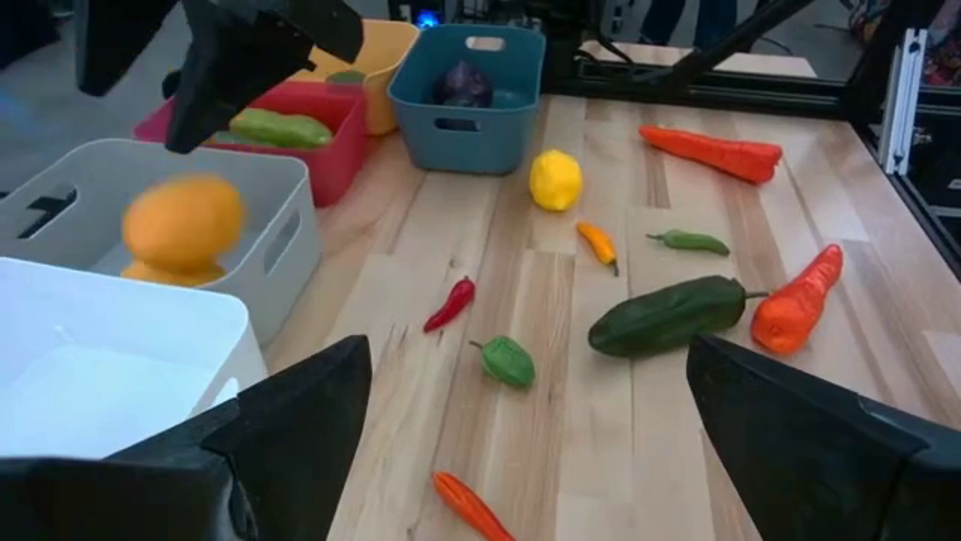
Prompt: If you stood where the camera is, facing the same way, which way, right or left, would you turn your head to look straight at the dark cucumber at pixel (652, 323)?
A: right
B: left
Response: A

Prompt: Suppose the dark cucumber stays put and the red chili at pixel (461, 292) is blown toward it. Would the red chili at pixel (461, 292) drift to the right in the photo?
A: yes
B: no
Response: A

